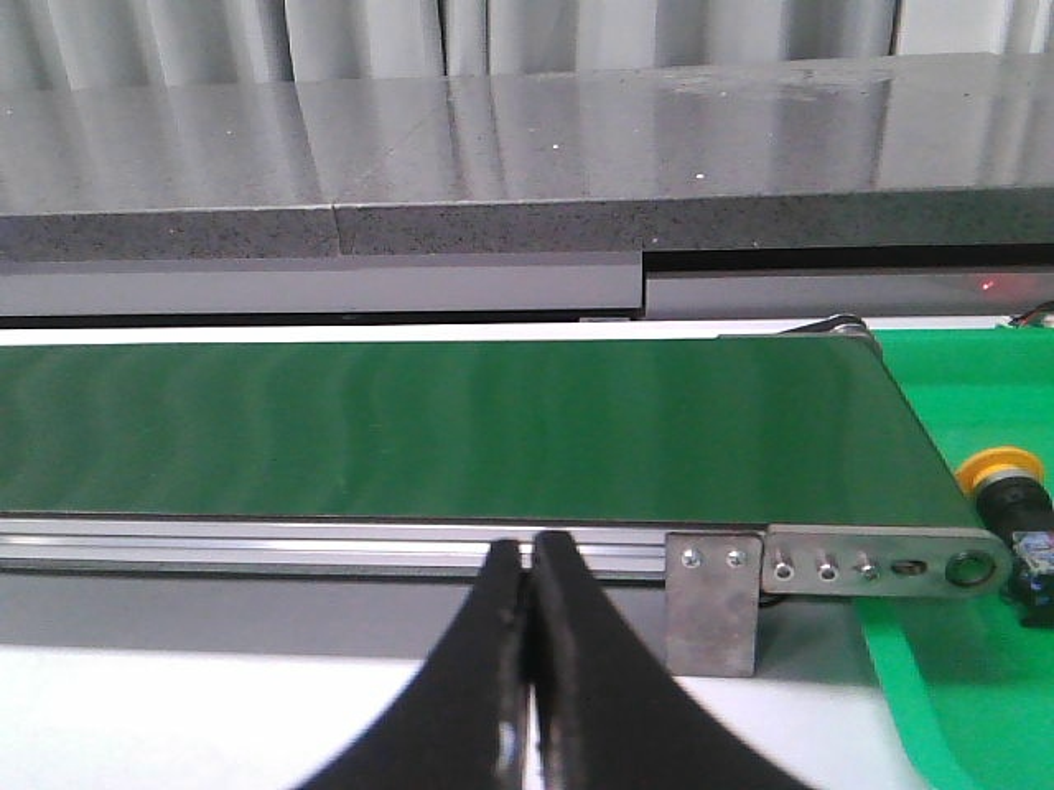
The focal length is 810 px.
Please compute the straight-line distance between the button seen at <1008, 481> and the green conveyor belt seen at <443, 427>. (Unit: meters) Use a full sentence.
The segment joining the button seen at <1008, 481> and the green conveyor belt seen at <443, 427> has a length of 0.247 metres.
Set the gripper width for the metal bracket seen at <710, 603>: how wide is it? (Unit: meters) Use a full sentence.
The width of the metal bracket seen at <710, 603> is 0.033 metres.
